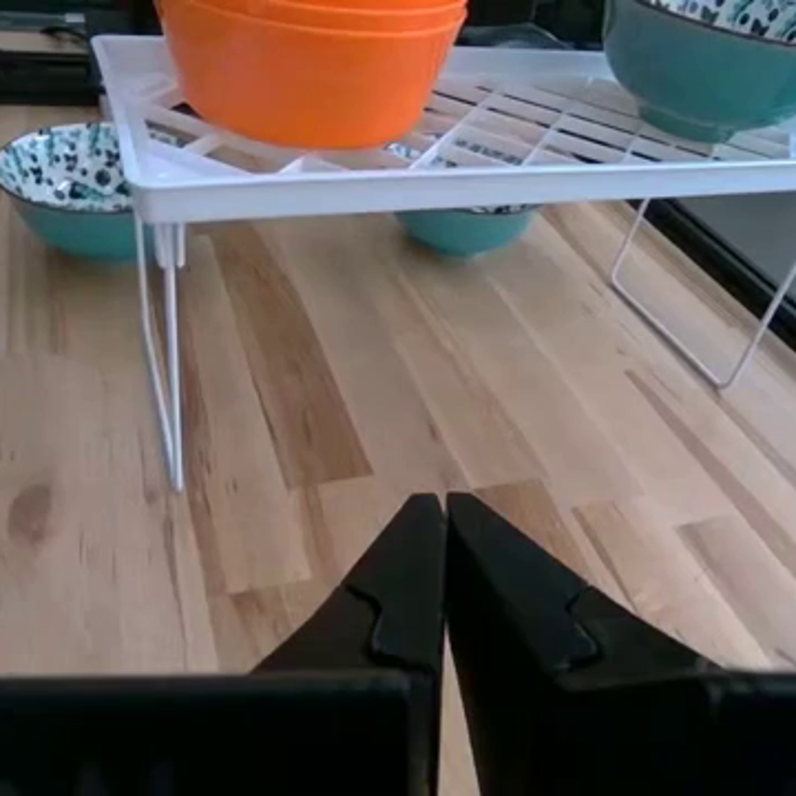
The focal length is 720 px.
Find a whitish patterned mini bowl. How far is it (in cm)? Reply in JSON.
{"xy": [60, 177], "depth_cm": 46.2}
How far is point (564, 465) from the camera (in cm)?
37.5
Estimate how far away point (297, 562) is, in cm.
30.7
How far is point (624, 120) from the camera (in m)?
0.35
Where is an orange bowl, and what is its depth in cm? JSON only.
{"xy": [301, 87], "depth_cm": 24.2}
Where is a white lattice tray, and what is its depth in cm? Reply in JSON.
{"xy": [531, 135], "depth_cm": 31.4}
